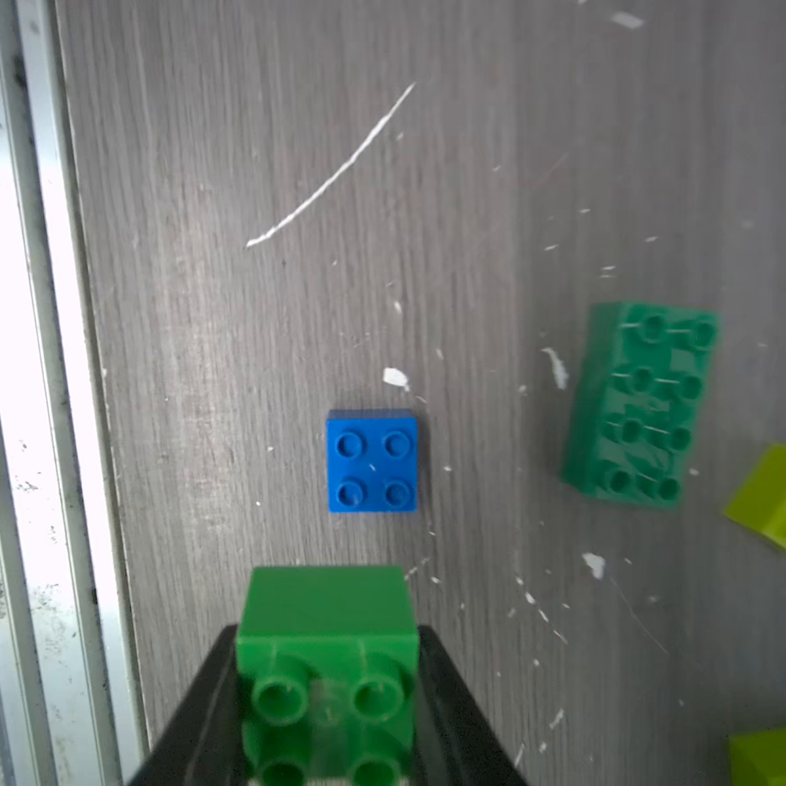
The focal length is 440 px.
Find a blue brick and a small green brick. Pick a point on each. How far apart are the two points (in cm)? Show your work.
Blue brick: pixel (373, 460), depth ~ 15.3 cm
Small green brick: pixel (329, 606), depth ~ 7.7 cm
Difference in the image plane ~ 1.9 cm
Depth difference = 15.3 - 7.7 = 7.6 cm
Distance = sqrt(difference in the image plane**2 + depth difference**2) = sqrt(1.9**2 + 7.6**2) = 7.8 cm
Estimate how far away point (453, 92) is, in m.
0.157
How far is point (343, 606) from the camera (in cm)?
7.7
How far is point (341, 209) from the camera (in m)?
0.163
